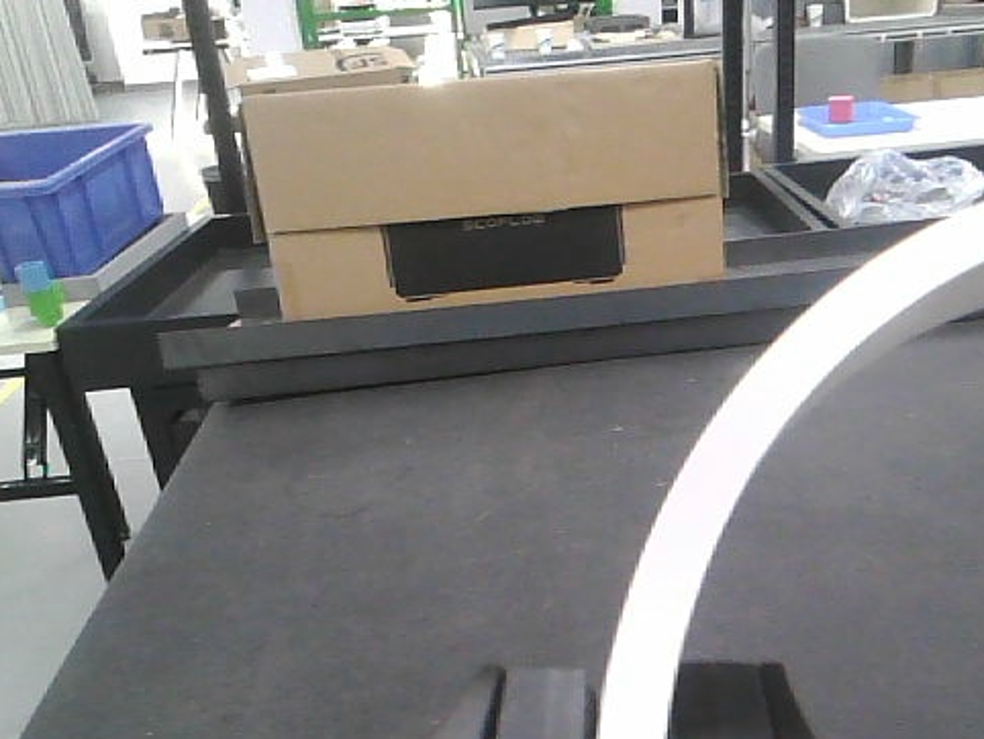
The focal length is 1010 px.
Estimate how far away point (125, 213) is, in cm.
166.5
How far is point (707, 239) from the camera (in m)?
1.06
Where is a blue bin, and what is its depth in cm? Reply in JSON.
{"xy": [70, 194], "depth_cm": 151.1}
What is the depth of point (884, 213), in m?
1.80
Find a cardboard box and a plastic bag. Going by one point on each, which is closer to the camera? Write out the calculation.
Cardboard box: pixel (501, 188), depth ≈ 101.1 cm
Plastic bag: pixel (887, 188), depth ≈ 181.9 cm
Depths: 101.1 < 181.9
Closer: cardboard box
